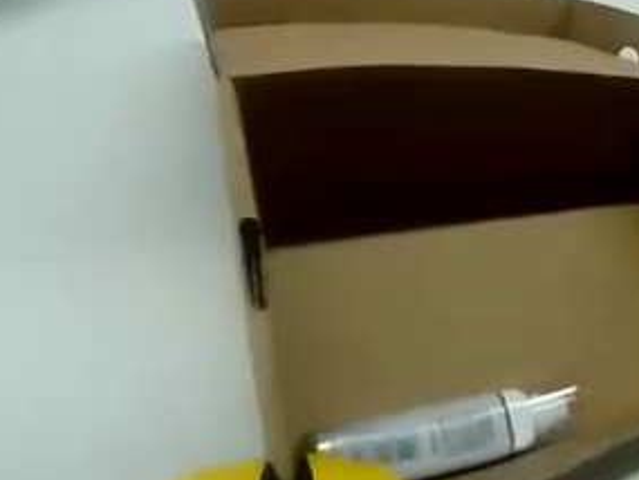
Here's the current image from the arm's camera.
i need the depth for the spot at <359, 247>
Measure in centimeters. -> The depth is 23.5 cm.
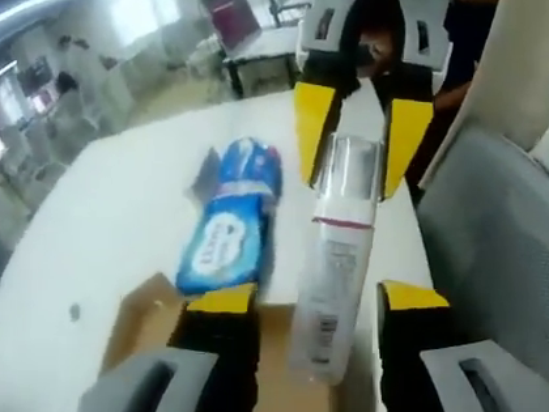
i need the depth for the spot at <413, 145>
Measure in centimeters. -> The depth is 10.9 cm.
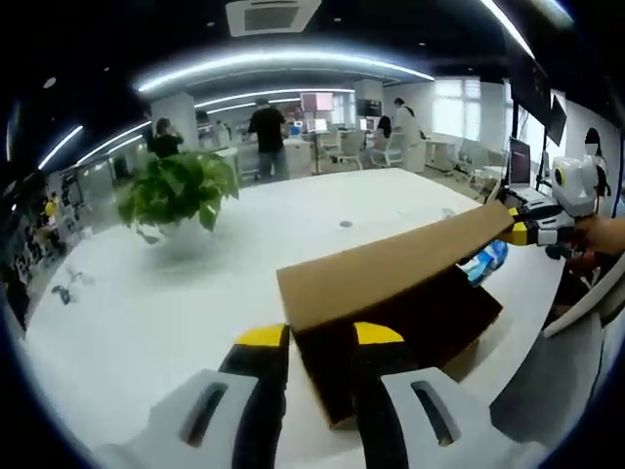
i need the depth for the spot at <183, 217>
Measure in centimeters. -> The depth is 42.8 cm.
